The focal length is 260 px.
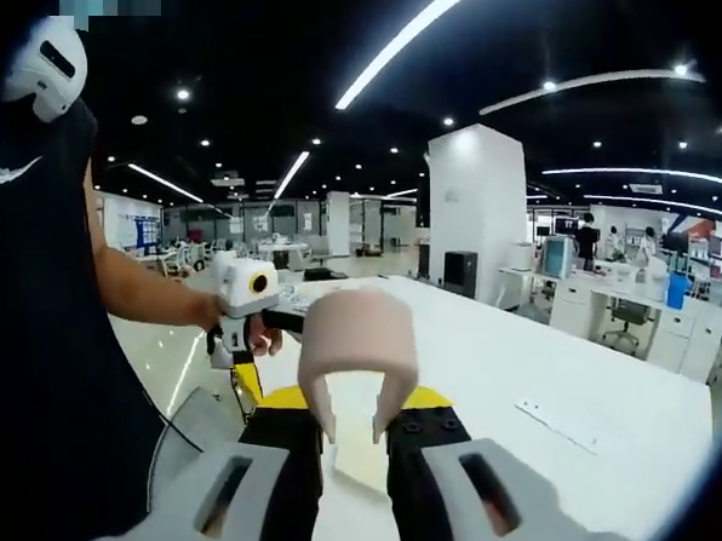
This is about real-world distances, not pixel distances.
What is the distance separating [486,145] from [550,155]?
2.022 metres

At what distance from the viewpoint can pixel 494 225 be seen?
286.9cm

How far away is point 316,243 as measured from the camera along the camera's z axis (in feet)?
19.422

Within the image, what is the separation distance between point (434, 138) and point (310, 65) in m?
2.313

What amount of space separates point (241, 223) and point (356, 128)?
3.890 m

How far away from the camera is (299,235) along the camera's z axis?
6.127 metres

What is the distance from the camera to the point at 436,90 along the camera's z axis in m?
2.302

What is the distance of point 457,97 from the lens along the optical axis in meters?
2.367

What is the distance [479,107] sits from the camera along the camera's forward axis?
8.155 ft

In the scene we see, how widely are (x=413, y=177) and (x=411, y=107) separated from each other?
8.948 ft

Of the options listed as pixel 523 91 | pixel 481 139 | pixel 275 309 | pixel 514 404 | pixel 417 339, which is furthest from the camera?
pixel 481 139

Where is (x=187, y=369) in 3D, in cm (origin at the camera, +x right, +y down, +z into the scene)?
(-168.5, 96.4, 193.4)

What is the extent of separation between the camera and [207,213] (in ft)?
18.645

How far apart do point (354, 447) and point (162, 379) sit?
2.318 metres

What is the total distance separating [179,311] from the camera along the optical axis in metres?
0.322

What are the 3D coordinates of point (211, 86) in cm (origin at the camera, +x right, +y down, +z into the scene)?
(-169.0, -211.6, 197.9)

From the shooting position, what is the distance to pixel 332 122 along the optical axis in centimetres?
328.6

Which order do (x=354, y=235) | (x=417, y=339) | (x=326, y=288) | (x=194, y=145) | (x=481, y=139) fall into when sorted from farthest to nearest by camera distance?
(x=354, y=235) → (x=194, y=145) → (x=481, y=139) → (x=326, y=288) → (x=417, y=339)

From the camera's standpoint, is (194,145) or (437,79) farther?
(194,145)

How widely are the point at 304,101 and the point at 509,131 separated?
292.5cm

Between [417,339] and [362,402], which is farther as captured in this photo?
[417,339]

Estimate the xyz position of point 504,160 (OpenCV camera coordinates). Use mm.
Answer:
(1948, -1495, 2848)

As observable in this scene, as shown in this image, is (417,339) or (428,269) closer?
(417,339)
